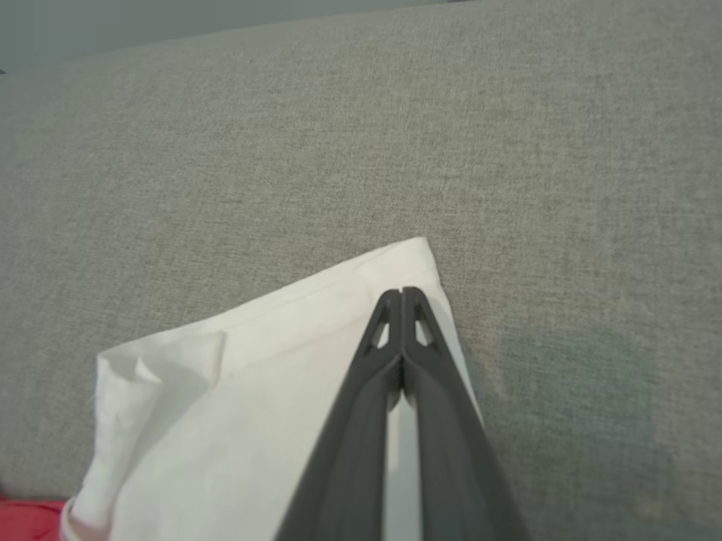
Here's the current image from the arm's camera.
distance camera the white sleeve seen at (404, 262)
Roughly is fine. 0.13 metres
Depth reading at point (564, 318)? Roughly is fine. 0.11 metres
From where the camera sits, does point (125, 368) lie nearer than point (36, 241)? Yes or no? Yes
